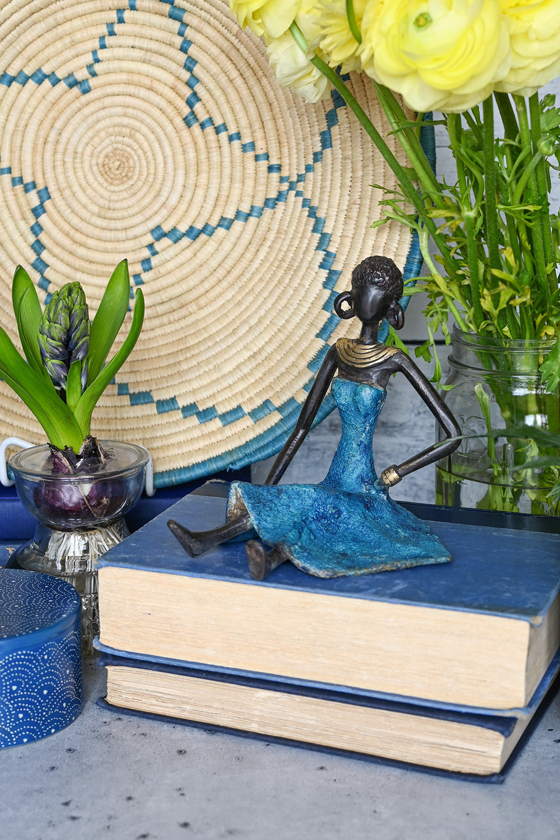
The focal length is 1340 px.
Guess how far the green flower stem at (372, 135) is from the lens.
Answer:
~71.5 centimeters.
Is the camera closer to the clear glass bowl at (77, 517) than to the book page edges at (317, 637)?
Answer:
No.
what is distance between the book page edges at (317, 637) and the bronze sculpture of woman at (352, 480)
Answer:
~10.0 centimeters.
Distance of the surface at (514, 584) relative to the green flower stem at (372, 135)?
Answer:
~25.4 centimeters.
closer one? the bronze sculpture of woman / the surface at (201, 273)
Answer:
The bronze sculpture of woman.
